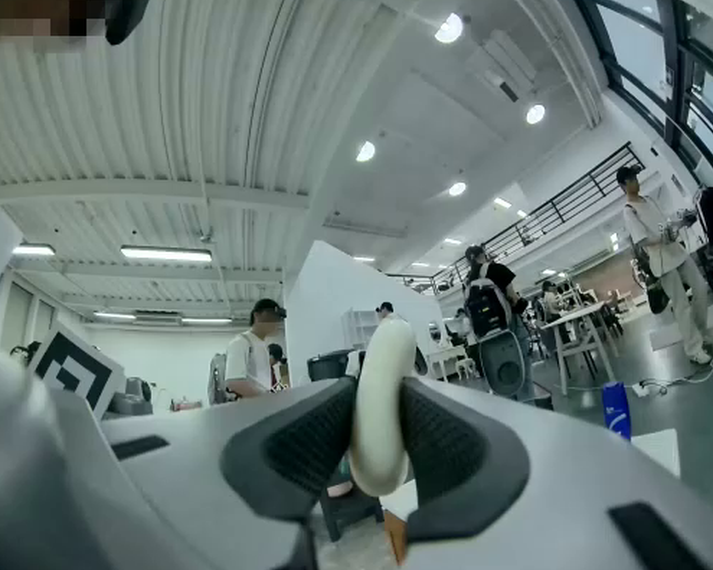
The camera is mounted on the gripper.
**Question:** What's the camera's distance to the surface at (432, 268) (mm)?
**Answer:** about 9003 millimeters

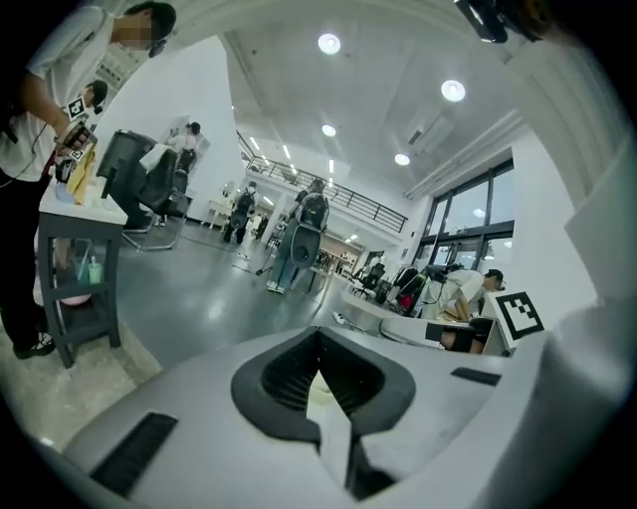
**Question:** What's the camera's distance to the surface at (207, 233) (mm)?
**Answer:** about 2995 millimeters

